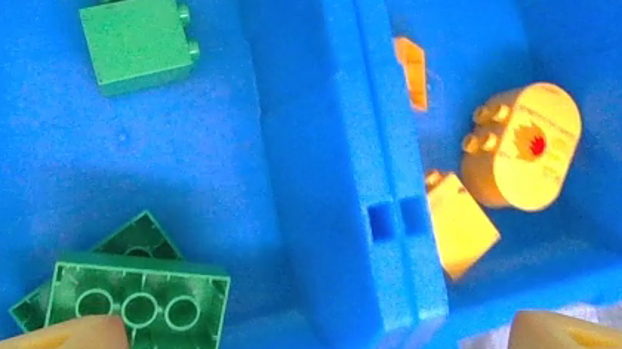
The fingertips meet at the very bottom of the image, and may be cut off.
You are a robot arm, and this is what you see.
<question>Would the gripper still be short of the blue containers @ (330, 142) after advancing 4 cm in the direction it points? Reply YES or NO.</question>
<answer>YES</answer>
